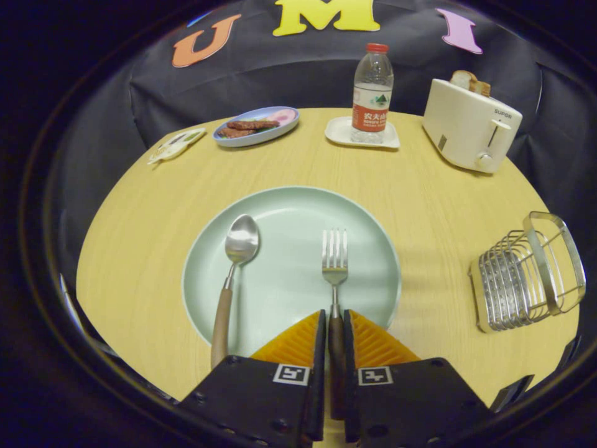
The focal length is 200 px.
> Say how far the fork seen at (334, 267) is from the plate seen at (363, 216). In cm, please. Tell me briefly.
Around 6.7 cm.
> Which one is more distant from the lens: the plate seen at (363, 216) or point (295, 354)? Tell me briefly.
I think the plate seen at (363, 216).
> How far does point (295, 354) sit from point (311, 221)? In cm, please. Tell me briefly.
The distance is about 16.2 cm.
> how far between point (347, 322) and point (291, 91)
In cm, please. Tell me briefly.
Looks like 71.8 cm.
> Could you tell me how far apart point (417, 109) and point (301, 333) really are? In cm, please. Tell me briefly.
Looks like 73.9 cm.
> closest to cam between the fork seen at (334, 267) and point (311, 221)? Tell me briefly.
Closer: the fork seen at (334, 267)
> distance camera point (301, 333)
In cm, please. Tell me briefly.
Depth: 10.8 cm.
